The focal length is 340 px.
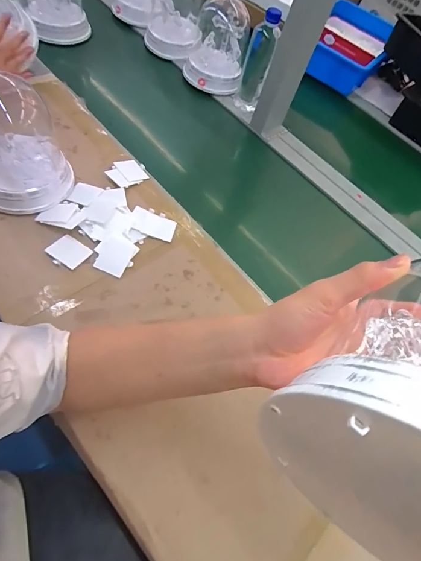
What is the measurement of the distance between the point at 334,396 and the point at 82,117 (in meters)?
0.74

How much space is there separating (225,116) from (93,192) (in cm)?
49.6

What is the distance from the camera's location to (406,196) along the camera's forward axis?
100.2 centimetres

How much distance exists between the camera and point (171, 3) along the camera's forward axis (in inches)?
31.43

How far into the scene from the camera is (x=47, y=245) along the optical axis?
526mm

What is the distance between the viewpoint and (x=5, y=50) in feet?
1.79

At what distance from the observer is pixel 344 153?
104.5 centimetres

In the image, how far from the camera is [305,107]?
38.29 inches

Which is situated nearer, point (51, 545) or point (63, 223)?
point (51, 545)

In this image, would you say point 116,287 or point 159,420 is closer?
point 159,420

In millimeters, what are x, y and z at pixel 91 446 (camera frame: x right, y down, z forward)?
(-144, 199, 423)

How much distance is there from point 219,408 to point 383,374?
1.144ft

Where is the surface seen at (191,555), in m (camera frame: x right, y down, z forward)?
(-0.021, 0.306, 0.398)

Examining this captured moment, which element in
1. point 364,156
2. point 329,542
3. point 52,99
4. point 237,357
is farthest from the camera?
point 364,156

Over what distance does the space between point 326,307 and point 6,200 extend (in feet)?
1.69

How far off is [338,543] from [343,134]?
1.00 meters

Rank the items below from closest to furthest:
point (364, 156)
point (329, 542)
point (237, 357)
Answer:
1. point (237, 357)
2. point (329, 542)
3. point (364, 156)

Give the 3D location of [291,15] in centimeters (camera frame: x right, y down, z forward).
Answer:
(14.8, -48.7, 58.0)

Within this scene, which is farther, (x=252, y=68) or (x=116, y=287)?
(x=252, y=68)

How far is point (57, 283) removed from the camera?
51.1cm

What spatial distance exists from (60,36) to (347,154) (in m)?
0.88

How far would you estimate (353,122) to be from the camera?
98.2 centimetres

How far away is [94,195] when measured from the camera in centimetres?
58.3
